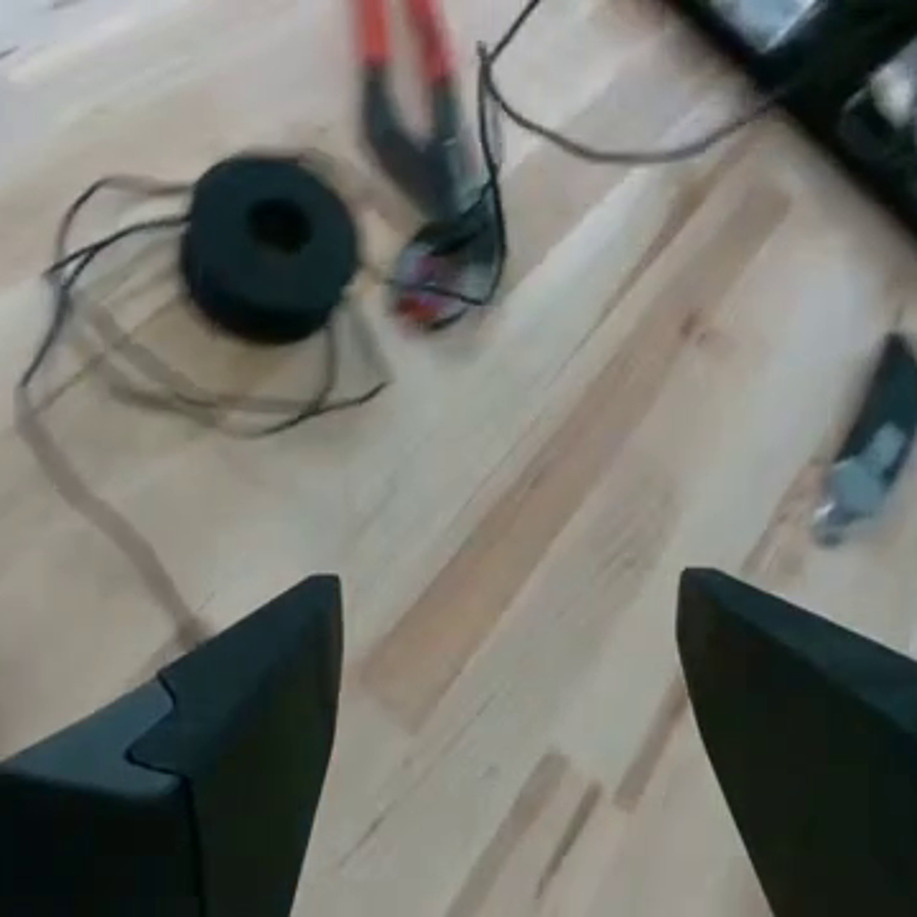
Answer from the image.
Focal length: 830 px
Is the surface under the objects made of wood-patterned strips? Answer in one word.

Yes

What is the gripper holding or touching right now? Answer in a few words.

Nothing, it's empty

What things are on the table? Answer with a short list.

black reel, dark cord, red-handled pliers, small red and dark item, dark tool with a grey part, black tray-like object

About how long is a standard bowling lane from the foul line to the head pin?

It is about 18 metres, or 60 feet, long.

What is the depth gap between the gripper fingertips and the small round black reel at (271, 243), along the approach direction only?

Roughly 23.8 centimetres.

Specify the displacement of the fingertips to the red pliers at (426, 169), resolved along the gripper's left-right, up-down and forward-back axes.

1.1 centimetres left, 5.4 centimetres up, 32.7 centimetres forward.

